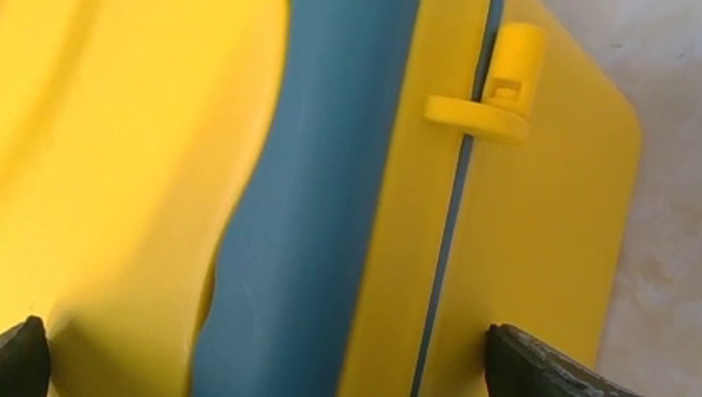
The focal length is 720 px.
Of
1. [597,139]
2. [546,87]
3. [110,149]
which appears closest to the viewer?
[110,149]

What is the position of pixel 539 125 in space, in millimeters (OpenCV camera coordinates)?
(39, -15, 156)

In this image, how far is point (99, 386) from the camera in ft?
0.422

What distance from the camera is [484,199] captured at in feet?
0.450

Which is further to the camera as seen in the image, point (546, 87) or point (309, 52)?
point (546, 87)

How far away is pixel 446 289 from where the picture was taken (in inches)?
5.10

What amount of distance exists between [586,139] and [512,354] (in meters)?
0.070

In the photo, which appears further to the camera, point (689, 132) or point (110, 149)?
point (689, 132)

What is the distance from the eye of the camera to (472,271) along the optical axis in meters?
0.137

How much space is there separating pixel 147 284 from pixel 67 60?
0.054 meters

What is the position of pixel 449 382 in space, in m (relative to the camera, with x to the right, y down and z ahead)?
(0.018, 0.035, 0.136)

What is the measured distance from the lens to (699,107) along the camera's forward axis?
22.5 cm

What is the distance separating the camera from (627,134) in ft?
0.698

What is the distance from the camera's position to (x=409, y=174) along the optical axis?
0.383ft

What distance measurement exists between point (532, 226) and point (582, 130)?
35 mm

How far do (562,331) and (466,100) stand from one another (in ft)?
0.274

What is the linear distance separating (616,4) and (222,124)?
0.564 feet

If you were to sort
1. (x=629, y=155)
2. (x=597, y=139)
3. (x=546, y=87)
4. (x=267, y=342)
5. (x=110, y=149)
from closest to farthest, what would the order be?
1. (x=267, y=342)
2. (x=110, y=149)
3. (x=546, y=87)
4. (x=597, y=139)
5. (x=629, y=155)

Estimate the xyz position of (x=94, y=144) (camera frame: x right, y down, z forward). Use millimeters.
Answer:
(-50, -10, 137)

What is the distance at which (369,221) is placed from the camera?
111mm

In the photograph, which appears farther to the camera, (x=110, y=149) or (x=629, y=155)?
(x=629, y=155)

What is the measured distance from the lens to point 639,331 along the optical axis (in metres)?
0.225

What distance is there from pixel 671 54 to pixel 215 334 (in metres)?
0.181
